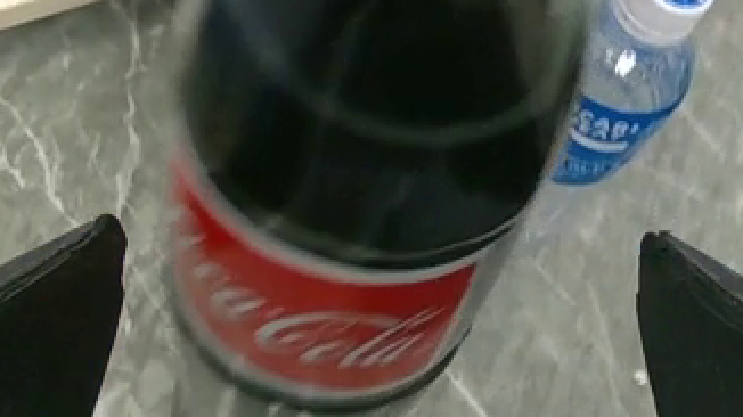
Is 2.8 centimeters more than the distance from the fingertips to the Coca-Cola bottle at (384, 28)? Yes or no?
no
